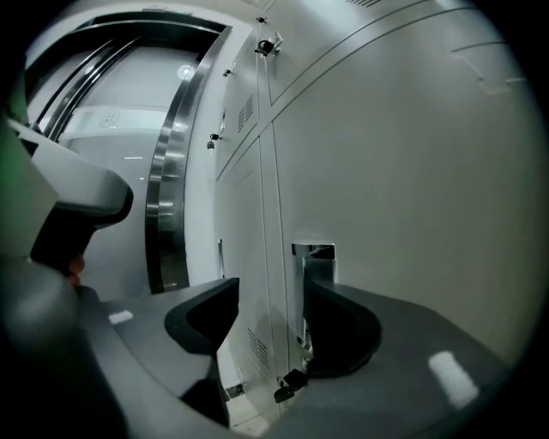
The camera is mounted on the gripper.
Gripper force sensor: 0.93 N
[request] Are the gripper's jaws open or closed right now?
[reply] The gripper is open, with a gap between its two dark fingers.
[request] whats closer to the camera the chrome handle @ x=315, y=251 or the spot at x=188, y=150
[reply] chrome handle @ x=315, y=251
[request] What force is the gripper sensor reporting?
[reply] 0.93 N
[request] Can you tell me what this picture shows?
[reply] A fisheye view shows a two-fingered gripper in front of pale cabinet doors with small padlock-like dark fittings and vents, with a metal-framed doorway off to the left.
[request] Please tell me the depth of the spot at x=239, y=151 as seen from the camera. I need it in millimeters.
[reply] 222
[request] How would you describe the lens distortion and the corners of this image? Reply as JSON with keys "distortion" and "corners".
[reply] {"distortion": "strong fisheye curvature", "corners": "dark"}
